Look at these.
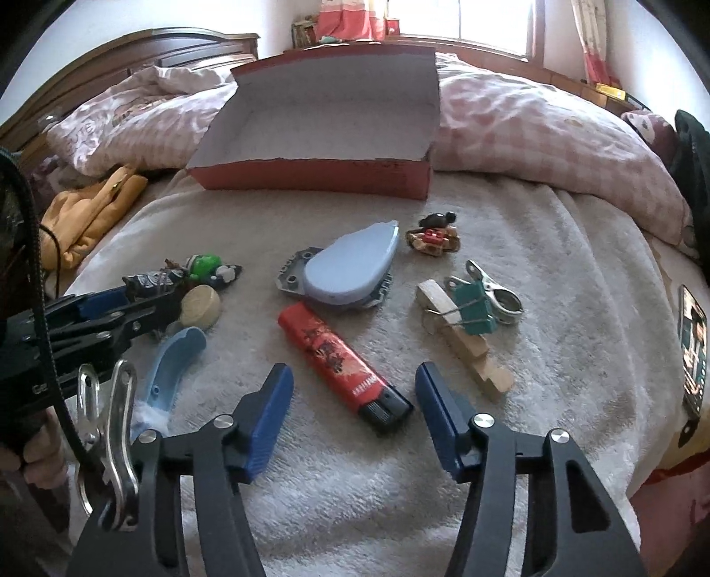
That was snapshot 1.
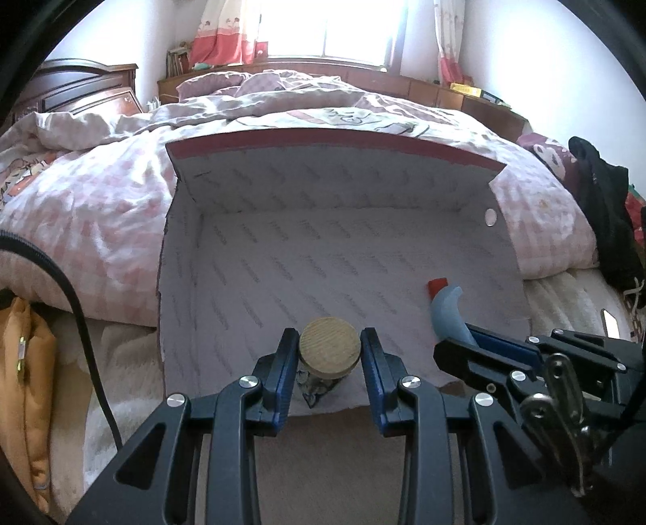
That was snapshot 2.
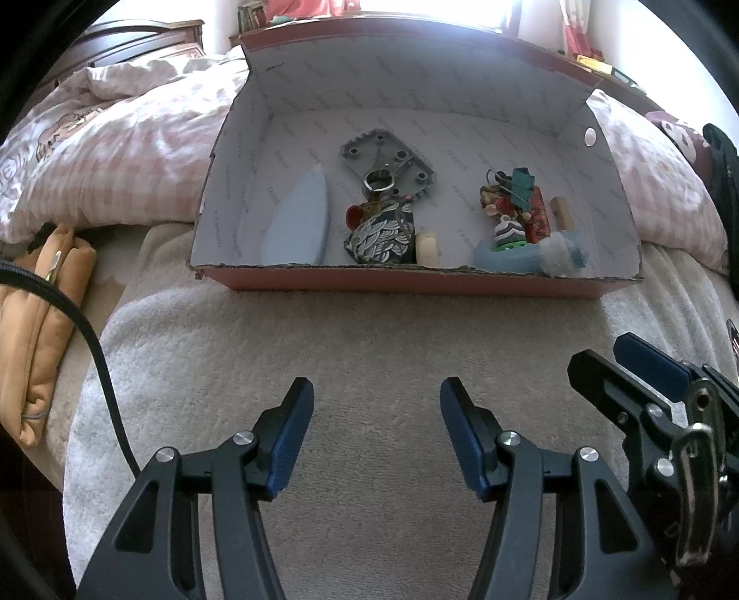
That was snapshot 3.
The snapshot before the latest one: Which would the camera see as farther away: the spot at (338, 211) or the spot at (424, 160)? The spot at (338, 211)
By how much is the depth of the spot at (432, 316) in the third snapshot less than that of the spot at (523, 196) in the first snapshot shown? 72 mm
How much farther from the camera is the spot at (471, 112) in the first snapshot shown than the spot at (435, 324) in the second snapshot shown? 131 mm
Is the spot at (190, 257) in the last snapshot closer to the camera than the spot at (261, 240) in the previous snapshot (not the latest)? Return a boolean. True
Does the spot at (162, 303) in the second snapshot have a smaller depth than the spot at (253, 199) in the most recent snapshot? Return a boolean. True
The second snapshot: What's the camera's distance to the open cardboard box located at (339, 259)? 207 mm
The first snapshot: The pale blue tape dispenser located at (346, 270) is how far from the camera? 145 mm
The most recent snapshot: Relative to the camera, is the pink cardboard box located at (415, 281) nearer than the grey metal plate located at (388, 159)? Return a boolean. True
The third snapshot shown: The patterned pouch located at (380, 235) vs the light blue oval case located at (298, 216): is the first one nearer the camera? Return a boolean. True
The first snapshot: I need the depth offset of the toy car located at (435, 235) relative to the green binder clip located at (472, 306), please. 54 mm
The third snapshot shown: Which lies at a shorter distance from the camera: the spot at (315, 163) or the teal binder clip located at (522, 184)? The teal binder clip located at (522, 184)
